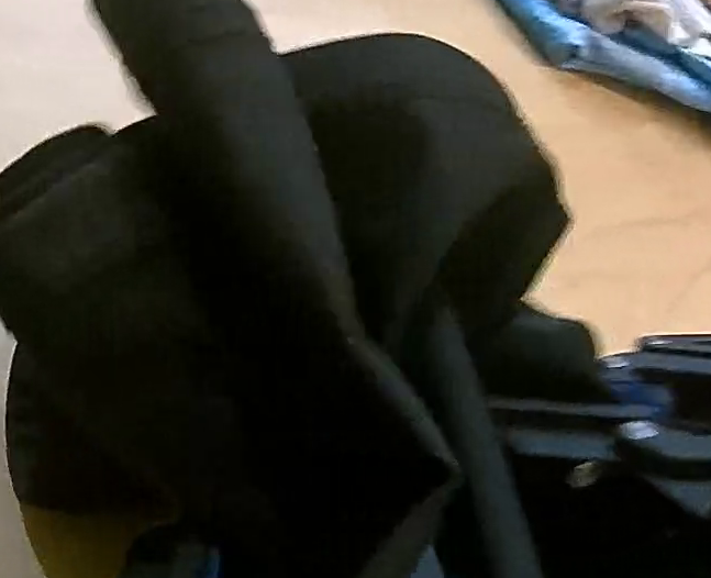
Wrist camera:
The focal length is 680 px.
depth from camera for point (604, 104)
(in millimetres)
324 millimeters
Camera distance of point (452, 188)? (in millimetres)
102 millimeters
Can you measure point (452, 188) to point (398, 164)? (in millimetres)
9 millimeters
